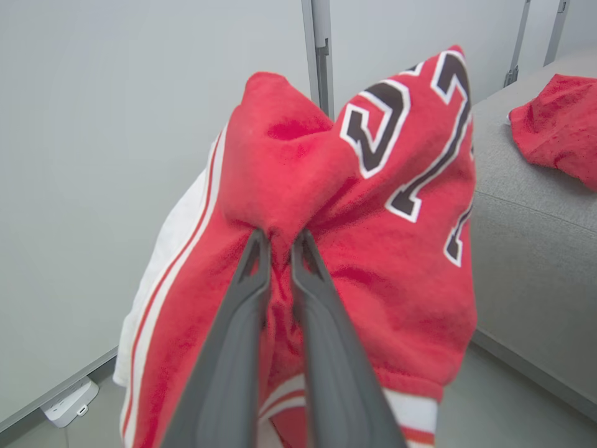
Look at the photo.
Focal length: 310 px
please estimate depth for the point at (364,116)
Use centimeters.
about 10.3 cm

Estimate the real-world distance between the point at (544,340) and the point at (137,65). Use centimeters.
about 68.6 cm

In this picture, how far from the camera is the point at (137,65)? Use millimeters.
about 435 mm

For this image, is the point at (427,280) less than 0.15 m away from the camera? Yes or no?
yes

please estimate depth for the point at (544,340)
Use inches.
about 15.7 in

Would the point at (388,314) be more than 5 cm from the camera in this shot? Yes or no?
yes

